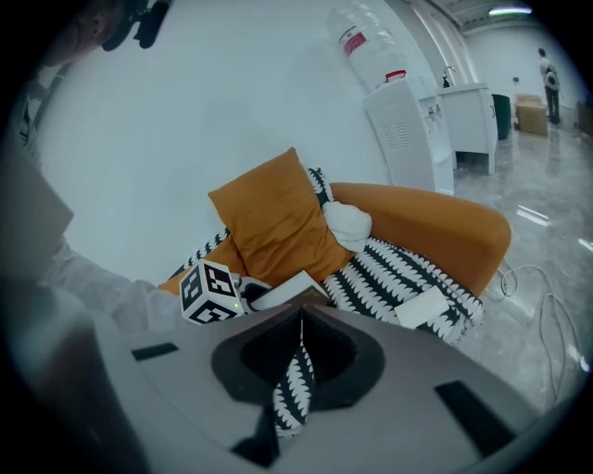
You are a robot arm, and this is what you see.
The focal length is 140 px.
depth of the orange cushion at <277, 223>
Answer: It's roughly 44.9 cm from the lens.
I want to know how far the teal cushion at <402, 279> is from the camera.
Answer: I can't spot any teal cushion.
